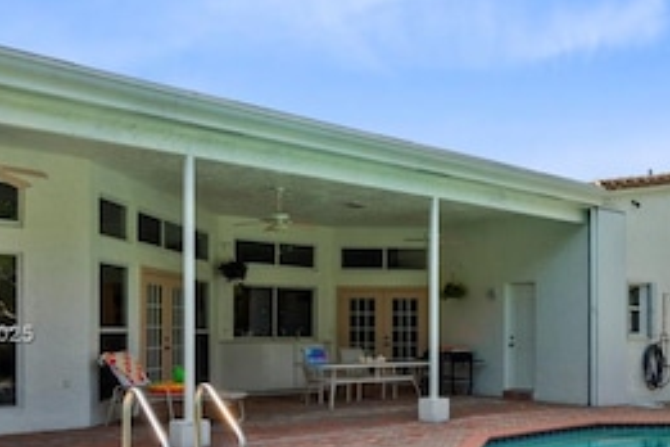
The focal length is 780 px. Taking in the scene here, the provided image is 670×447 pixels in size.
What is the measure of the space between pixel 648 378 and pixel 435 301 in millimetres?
5141

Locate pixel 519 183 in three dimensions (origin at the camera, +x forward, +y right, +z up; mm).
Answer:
(11607, 2784, 613)

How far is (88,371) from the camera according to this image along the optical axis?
10.8m

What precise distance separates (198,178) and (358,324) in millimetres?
5642

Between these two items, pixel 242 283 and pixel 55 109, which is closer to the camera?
pixel 55 109

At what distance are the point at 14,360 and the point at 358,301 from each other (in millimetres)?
6926

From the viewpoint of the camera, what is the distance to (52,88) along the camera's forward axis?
8.13m

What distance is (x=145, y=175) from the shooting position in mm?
11879

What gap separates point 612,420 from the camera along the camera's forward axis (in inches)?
422

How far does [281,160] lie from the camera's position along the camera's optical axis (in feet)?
32.1

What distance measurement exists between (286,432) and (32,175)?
13.6 feet

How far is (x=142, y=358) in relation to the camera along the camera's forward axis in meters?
11.9

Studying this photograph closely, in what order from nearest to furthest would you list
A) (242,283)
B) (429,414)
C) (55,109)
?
(55,109) → (429,414) → (242,283)

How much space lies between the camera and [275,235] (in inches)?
600

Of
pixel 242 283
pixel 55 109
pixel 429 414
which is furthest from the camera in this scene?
pixel 242 283

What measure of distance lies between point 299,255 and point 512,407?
211 inches

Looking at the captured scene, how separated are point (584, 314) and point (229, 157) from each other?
6.56 metres

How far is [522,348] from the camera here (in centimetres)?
1411

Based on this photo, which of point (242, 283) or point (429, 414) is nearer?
point (429, 414)

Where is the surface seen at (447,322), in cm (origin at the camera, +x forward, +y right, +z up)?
(1542, 226, -197)

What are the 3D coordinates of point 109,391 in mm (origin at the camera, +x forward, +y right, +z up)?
(11389, -2966, -2346)

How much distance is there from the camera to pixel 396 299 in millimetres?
15665
